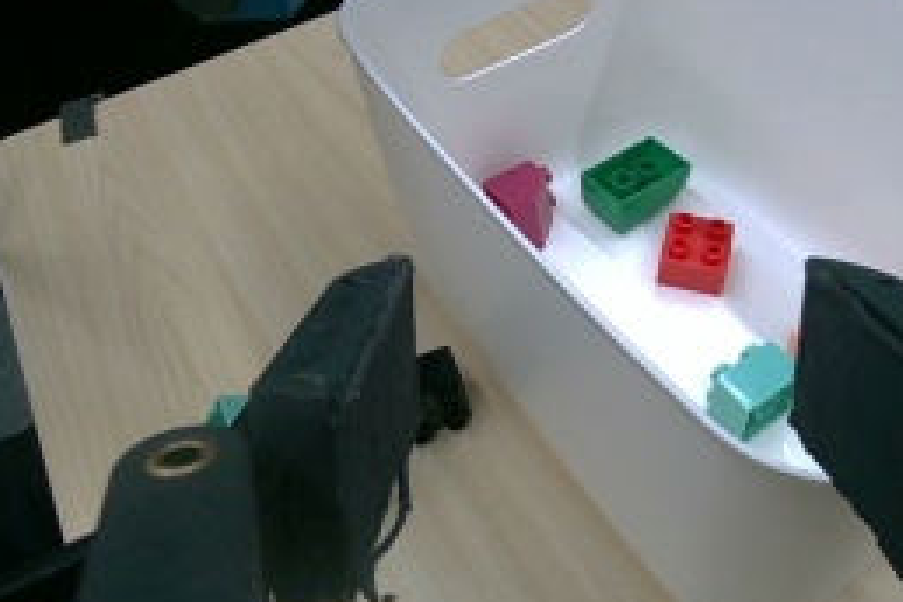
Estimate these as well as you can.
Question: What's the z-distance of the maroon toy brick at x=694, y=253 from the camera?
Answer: ~0.357m.

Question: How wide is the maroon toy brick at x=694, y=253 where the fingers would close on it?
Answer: ~0.032m.

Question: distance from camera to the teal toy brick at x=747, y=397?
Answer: ~0.292m.

